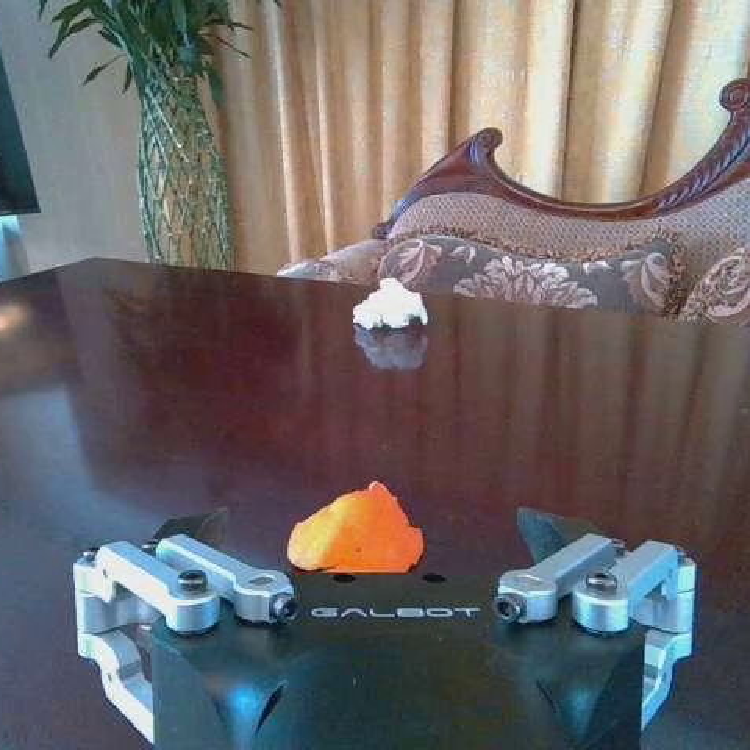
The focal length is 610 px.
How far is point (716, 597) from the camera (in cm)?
20.2
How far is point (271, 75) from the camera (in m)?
2.431
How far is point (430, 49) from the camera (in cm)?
210.0
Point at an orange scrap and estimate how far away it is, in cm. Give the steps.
Position in the image: (355, 533)
Edges: (292, 528), (419, 528)
Size in pixels = 419 - 292 = 127 px
Real size ≈ 4.8 cm
Distance = focal length · real size / size in pixels = 610 · 4.8 / 127 = 23.1 cm
